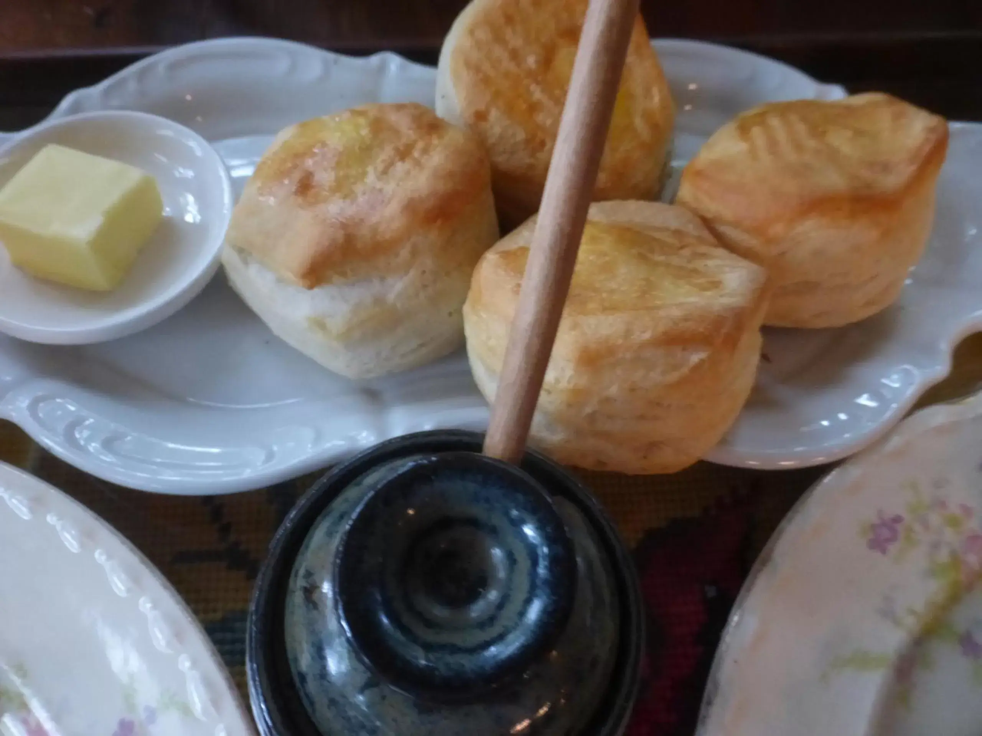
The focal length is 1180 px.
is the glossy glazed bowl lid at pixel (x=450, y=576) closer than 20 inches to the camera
Yes.
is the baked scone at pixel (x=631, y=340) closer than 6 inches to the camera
No.
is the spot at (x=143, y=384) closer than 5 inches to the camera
No.
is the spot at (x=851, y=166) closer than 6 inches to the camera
No.
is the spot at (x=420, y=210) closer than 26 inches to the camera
Yes.
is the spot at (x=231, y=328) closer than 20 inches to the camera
Yes.
